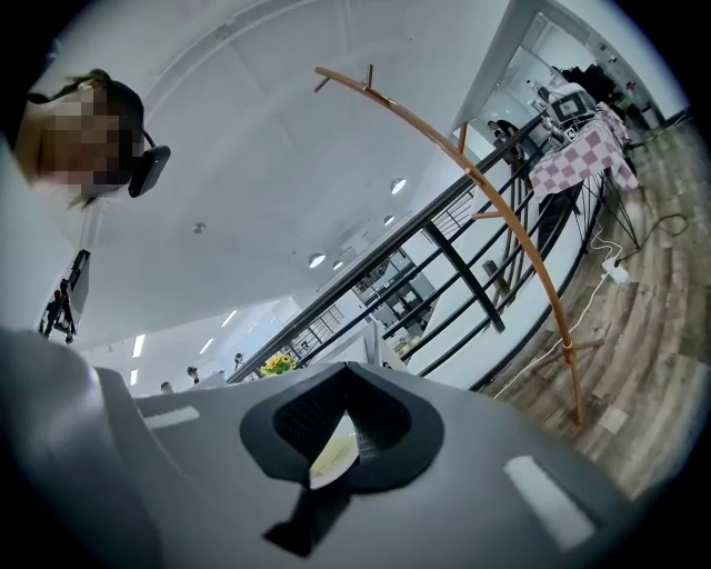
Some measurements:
1. So how far away from us is the point at (241, 229) in this picture? Tell me briefly.
3.12 metres from the camera.
2. So how far away from us is the point at (490, 257) in this picture? Tell me briefly.
2.18 metres from the camera.
3. So how far away from us is the point at (297, 232) in this picture? Tell me briefly.
4.57 metres from the camera.
4. So how far away from us is the point at (426, 152) in this picture? Tell me briefly.
3.62 metres from the camera.
